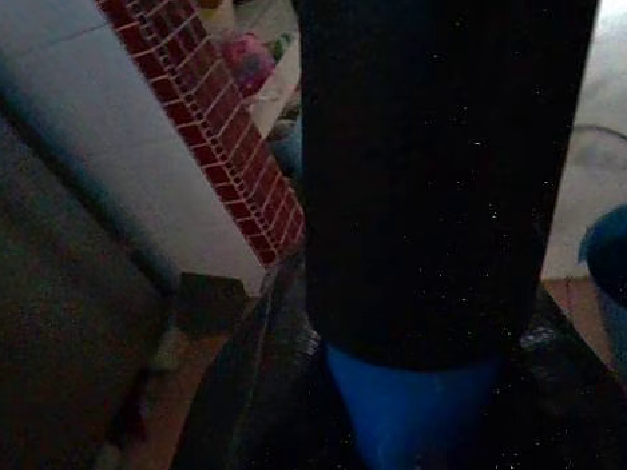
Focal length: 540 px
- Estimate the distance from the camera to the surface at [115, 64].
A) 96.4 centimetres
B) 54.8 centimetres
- A
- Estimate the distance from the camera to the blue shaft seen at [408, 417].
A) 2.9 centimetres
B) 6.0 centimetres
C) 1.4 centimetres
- B
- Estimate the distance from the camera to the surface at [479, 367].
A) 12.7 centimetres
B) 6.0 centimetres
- B
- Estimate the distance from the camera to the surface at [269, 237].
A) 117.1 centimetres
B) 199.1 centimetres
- A
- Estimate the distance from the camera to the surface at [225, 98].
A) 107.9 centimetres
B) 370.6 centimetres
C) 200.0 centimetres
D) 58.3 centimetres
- A
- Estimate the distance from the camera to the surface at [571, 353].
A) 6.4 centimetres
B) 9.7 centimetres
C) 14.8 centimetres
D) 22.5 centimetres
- A
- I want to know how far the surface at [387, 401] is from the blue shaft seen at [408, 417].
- 0.3 centimetres.
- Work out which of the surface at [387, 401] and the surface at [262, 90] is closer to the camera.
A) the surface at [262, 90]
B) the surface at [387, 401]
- B
